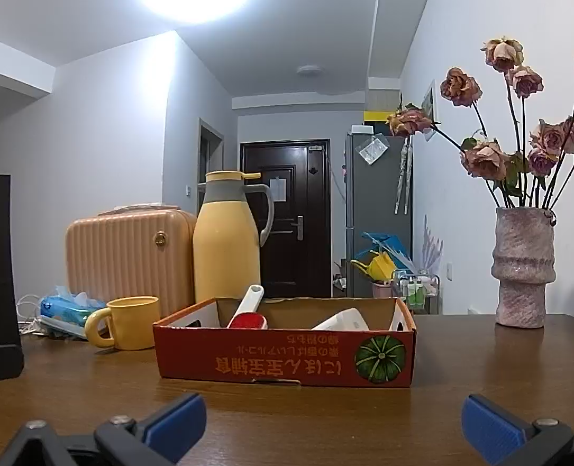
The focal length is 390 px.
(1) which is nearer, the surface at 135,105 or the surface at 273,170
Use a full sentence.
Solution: The nearer to the camera, of the surface at 135,105 and the surface at 273,170, is the surface at 135,105.
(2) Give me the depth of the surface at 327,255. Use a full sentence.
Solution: Looking through the camera, the surface at 327,255 is about 5.0m away.
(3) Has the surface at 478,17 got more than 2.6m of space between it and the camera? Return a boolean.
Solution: False
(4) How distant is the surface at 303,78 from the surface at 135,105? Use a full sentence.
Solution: The surface at 303,78 lies at a distance from the surface at 135,105 of about 2.1m.
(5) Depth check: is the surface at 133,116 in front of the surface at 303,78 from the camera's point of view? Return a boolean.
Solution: True
